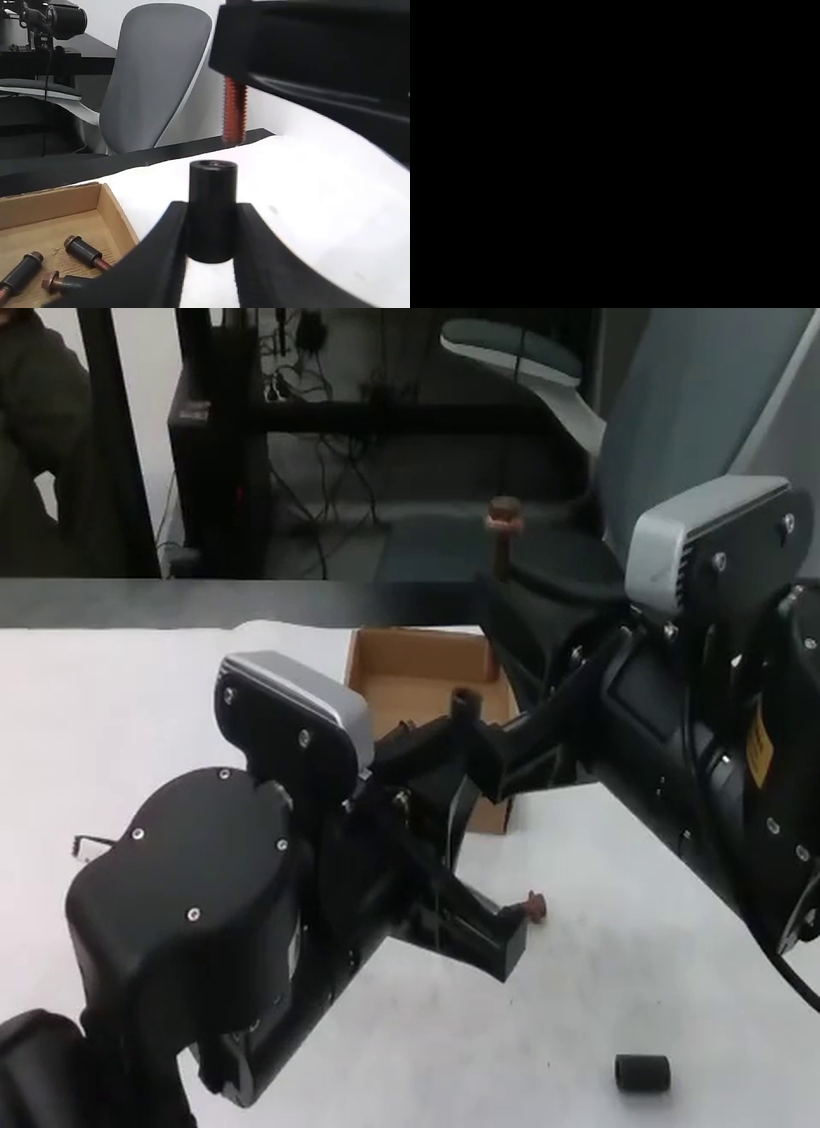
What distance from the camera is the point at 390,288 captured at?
1.253ft

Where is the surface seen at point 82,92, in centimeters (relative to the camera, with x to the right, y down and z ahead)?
(-47.3, -18.2, 122.0)

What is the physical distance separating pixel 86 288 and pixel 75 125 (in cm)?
200.7

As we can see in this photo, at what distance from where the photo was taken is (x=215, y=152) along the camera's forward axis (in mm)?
643

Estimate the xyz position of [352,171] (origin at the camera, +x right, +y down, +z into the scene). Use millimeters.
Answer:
(306, 64, 663)

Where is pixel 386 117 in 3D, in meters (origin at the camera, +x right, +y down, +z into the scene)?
(0.046, -0.006, 0.082)

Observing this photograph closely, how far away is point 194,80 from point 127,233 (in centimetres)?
46.7

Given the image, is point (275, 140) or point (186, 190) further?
point (275, 140)

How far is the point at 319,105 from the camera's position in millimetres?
90

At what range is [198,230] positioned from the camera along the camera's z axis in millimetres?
102

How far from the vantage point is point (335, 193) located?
57.0 centimetres

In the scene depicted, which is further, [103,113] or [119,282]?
[103,113]

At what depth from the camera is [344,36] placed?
88 millimetres

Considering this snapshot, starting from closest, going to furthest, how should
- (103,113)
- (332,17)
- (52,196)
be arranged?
(332,17)
(52,196)
(103,113)

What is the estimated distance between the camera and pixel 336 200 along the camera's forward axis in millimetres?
550

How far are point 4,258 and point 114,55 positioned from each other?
1.065m

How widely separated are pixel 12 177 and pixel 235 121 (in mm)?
473

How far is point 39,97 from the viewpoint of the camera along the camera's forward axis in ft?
3.413

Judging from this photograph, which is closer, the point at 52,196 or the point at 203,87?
the point at 52,196

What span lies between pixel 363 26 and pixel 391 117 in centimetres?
2.6

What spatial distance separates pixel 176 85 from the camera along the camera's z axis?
77.9cm

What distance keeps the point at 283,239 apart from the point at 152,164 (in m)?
0.255

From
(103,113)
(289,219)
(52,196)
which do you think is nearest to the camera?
(52,196)
